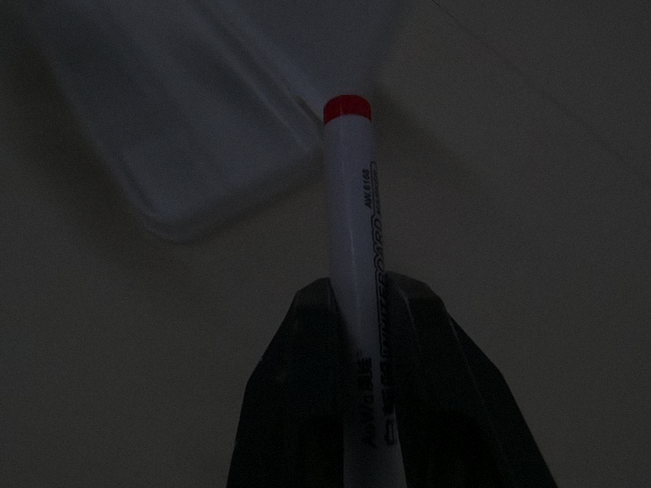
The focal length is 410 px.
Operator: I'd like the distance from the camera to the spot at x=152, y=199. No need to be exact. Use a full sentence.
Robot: The distance from the camera to the spot at x=152, y=199 is 202 mm.
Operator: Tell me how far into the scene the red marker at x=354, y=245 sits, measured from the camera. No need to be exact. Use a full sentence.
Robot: The red marker at x=354, y=245 has a depth from the camera of 92 mm.
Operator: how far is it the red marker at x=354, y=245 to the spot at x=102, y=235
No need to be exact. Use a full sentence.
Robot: The 3D distance between the red marker at x=354, y=245 and the spot at x=102, y=235 comes to 148 mm.
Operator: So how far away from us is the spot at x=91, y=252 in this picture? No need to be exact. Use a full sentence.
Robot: The spot at x=91, y=252 has a depth from the camera of 186 mm.
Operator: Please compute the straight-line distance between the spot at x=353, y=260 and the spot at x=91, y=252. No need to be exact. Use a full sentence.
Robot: As the crow flies, the spot at x=353, y=260 to the spot at x=91, y=252 is 148 mm.
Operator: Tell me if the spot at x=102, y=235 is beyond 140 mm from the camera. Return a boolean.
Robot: True
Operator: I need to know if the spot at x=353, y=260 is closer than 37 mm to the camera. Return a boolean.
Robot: False
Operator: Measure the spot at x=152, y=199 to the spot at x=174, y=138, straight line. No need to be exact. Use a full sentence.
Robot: The real-world distance between the spot at x=152, y=199 and the spot at x=174, y=138 is approximately 40 mm.
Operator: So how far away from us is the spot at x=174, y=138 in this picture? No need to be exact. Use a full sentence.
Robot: Judging by eye, the spot at x=174, y=138 is 221 mm from the camera.
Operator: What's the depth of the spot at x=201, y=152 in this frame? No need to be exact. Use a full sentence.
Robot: The distance between the camera and the spot at x=201, y=152 comes out to 219 mm.
